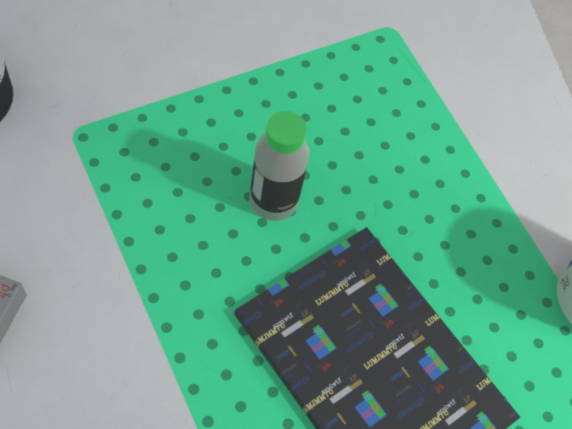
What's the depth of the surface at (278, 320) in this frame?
The surface at (278, 320) appears at a camera distance of 677 mm.
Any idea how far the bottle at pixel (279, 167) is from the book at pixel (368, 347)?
distance from the bottle at pixel (279, 167) to the book at pixel (368, 347) is roughly 160 mm
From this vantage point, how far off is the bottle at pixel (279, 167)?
The distance between the lens and the bottle at pixel (279, 167) is 654 mm.
